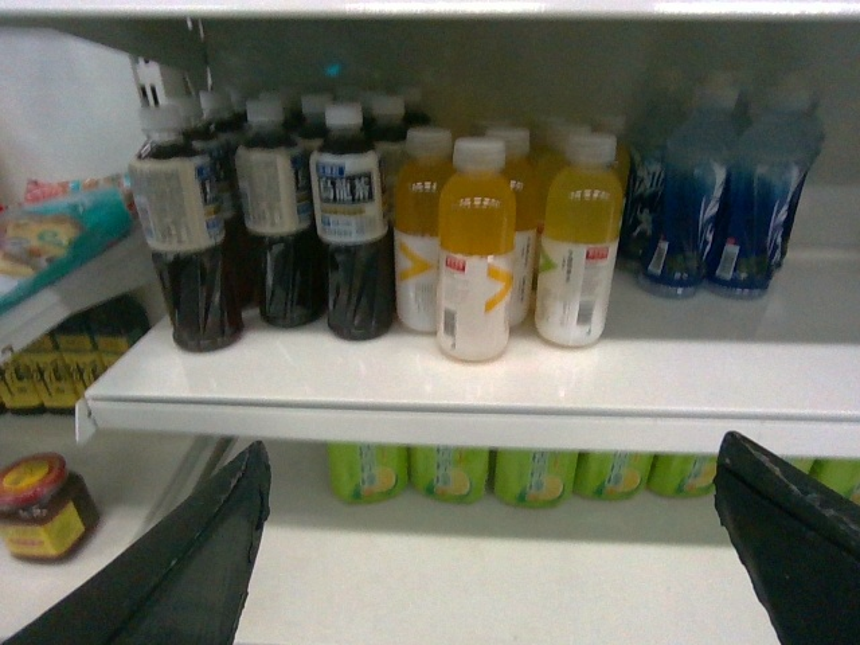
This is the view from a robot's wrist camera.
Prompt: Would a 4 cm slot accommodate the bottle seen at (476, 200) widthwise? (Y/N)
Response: N.

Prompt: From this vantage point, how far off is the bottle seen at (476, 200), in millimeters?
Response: Approximately 412 mm.

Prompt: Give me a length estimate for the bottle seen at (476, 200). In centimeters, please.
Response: Approximately 18.2 cm.

